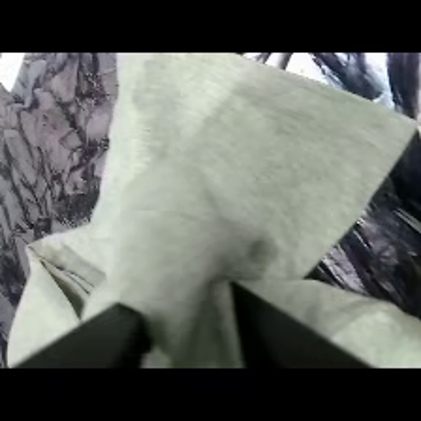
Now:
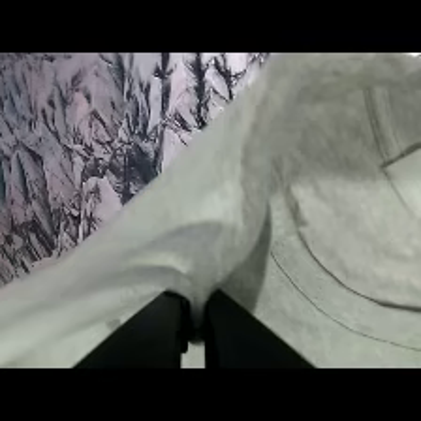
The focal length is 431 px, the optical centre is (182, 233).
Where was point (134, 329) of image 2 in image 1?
on the gripper
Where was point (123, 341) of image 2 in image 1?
on the gripper
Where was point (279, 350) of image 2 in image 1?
on the gripper
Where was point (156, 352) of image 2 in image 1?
on the gripper
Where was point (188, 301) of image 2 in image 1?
on the gripper
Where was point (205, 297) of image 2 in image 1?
on the gripper
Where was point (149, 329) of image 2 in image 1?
on the gripper
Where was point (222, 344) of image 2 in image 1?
on the gripper
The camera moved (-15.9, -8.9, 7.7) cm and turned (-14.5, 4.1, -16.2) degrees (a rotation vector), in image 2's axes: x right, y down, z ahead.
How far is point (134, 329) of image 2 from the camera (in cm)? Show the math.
In image 1: it moves with the camera, so can't triangulate
Depth ≈ 11.8 cm
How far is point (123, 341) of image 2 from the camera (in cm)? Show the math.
In image 1: it moves with the camera, so can't triangulate
Depth ≈ 11.0 cm
